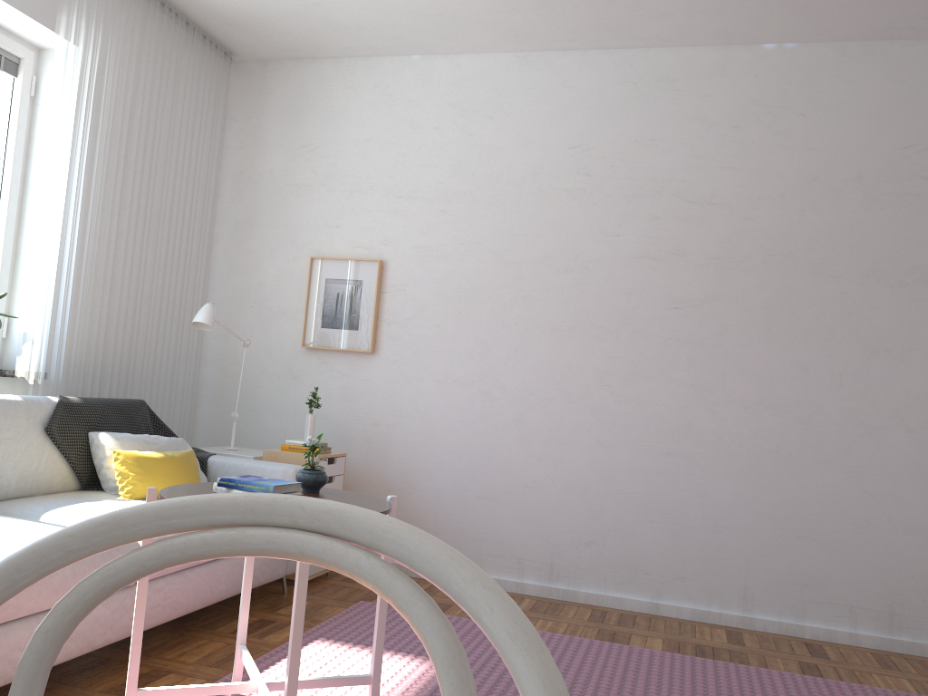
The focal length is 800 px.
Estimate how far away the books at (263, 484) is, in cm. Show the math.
Opposite edges: (214, 484), (301, 485)
True span ≈ 23.2 cm
Span in pixels = √((301 − 214)² + (485 − 484)²) = 87 px
Distance from the camera = focal length × true span ÷ span in pixels = 800 × 23.2 ÷ 87 = 213.3 cm
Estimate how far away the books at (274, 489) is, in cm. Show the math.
Opposite edges: (212, 486), (301, 488)
True span ≈ 23.7 cm
Span in pixels = √((301 − 212)² + (488 − 486)²) = 89 px
Distance from the camera = focal length × true span ÷ span in pixels = 800 × 23.7 ÷ 89 = 213.0 cm
